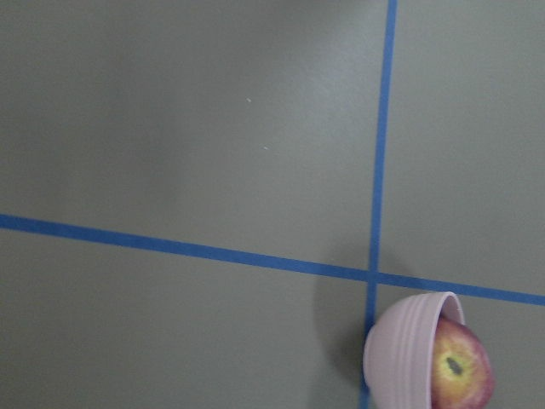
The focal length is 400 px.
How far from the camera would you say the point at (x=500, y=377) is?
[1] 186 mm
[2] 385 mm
2
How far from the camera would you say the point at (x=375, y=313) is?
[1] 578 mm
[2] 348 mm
2
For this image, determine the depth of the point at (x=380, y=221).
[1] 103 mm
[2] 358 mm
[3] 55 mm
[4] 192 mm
2
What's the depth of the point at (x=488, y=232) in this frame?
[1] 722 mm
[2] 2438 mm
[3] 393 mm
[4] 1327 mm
3
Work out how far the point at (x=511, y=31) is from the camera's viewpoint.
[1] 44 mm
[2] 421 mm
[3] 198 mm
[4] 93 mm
2
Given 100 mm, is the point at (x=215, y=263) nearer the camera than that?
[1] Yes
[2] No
2
